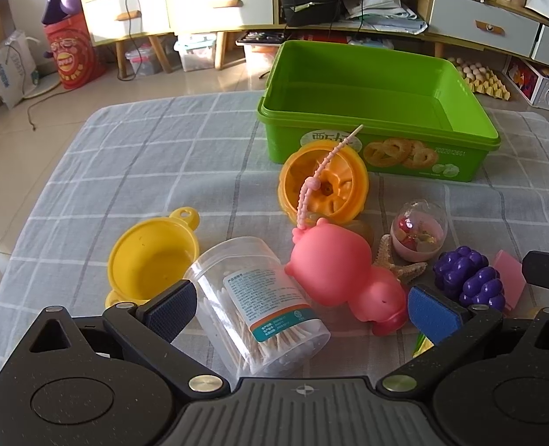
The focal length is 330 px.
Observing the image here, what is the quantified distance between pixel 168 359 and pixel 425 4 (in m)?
1.29

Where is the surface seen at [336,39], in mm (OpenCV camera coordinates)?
(220, -685, 1080)

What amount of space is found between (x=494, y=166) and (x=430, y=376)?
0.39 meters

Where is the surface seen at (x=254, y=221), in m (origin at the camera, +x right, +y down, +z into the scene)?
(-0.019, -0.002, 0.304)

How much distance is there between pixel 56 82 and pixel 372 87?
1.64 metres

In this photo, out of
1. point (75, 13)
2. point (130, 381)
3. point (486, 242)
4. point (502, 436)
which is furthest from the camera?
point (75, 13)

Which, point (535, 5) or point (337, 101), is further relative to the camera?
point (535, 5)

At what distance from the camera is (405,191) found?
1.043 feet

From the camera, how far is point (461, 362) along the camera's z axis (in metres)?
0.06

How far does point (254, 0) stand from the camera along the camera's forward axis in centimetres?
94.5

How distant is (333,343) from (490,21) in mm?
1259

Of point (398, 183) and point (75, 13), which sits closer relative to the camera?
point (398, 183)

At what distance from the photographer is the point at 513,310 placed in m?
0.23

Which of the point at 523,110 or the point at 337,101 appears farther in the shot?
the point at 523,110

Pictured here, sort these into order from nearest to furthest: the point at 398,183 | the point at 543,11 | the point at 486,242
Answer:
the point at 486,242 → the point at 398,183 → the point at 543,11

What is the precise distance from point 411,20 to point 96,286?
46.43 inches

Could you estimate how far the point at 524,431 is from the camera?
35 mm

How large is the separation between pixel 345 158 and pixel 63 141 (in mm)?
1133

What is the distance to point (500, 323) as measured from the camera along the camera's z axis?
7.7cm

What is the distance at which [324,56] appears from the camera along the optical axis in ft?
1.39

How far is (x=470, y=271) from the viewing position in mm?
215

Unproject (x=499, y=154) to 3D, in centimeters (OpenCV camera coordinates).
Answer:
(29.6, -8.9, 35.4)

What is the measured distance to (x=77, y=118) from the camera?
3.565ft
